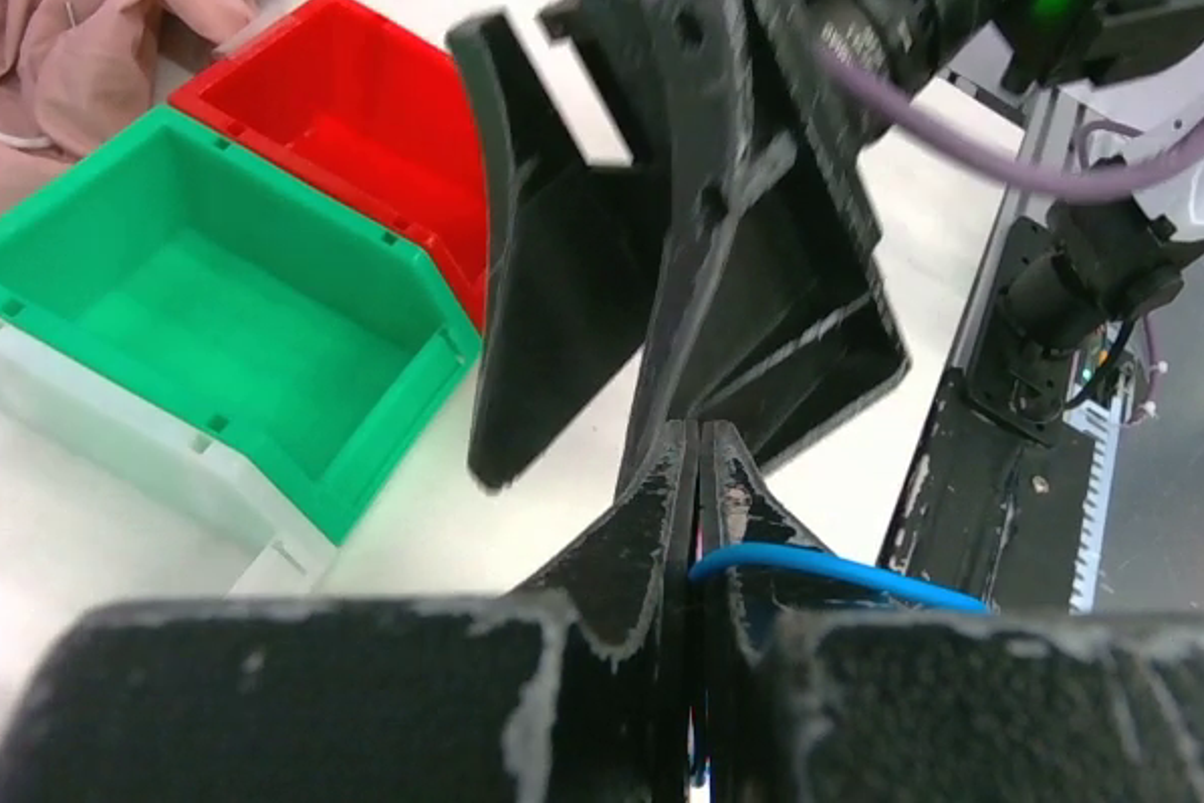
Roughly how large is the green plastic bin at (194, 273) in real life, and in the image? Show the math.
Actual size ≈ 18.2 cm
Edge pixels: (53, 182), (425, 425)
Size in pixels = √((425 − 53)² + (425 − 182)²) = 444 px
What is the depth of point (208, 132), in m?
0.397
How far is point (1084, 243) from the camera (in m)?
0.535
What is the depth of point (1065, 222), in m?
0.547
